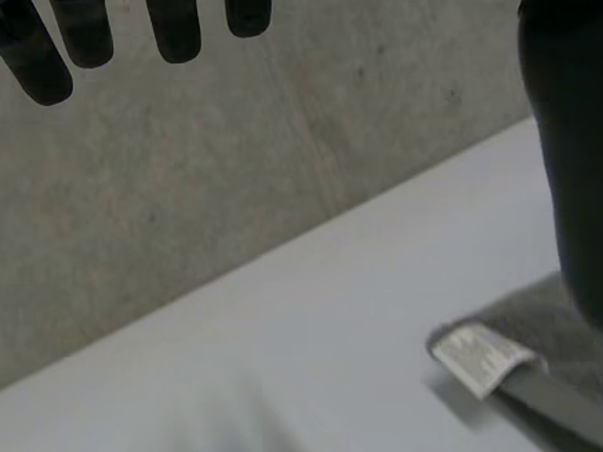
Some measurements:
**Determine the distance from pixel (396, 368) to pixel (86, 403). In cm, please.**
28.9 centimetres

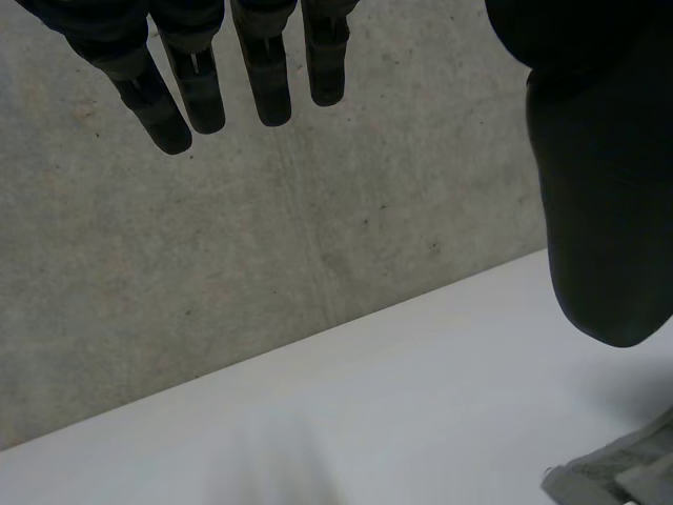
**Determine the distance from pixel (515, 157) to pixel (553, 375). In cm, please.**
48.3 centimetres

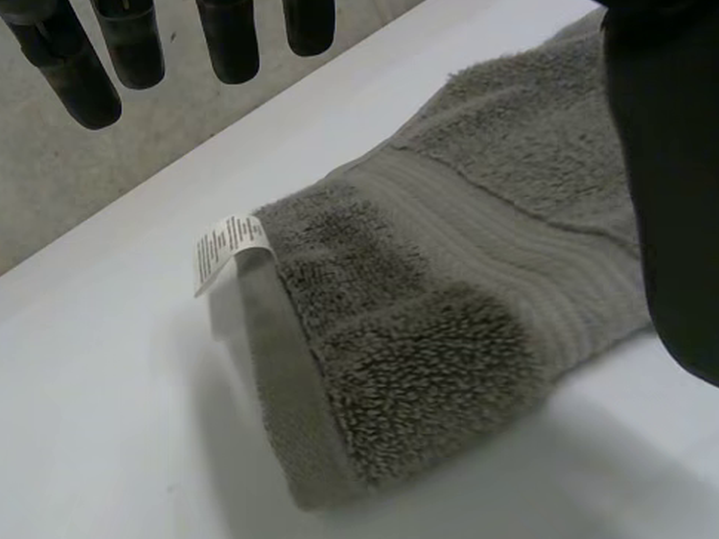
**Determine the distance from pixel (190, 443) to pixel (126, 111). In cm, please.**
43.0 centimetres

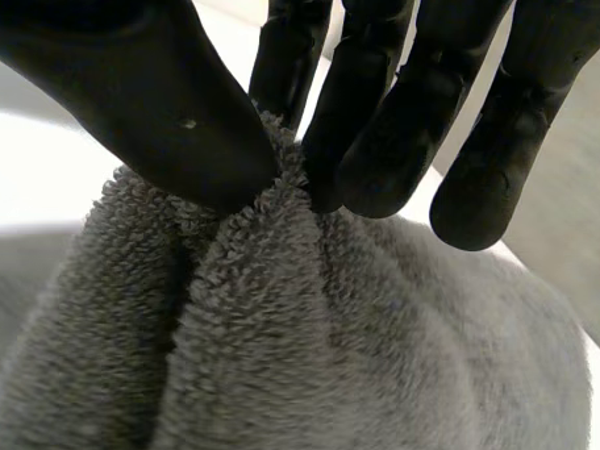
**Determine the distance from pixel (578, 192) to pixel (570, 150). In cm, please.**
5.6 centimetres

